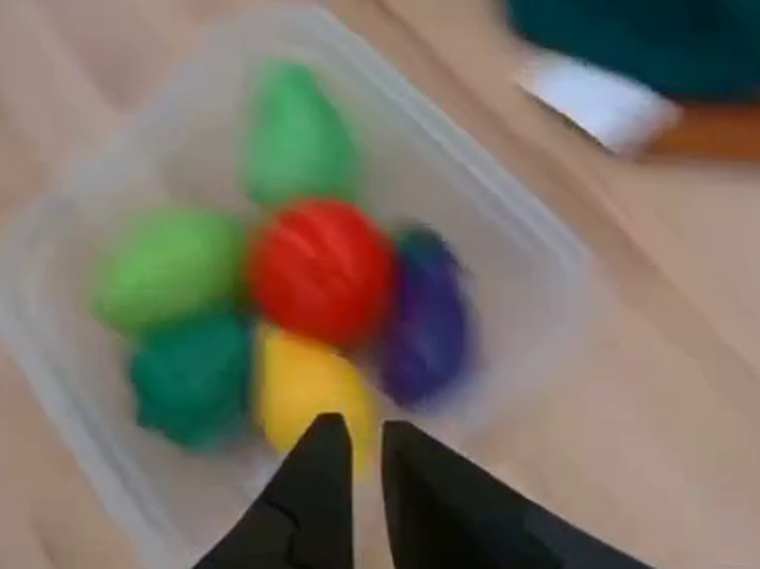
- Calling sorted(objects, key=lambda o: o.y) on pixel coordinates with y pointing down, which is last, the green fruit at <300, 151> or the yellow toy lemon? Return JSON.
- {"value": "the yellow toy lemon"}
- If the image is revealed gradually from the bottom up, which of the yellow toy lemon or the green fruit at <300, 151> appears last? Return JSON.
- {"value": "the green fruit"}
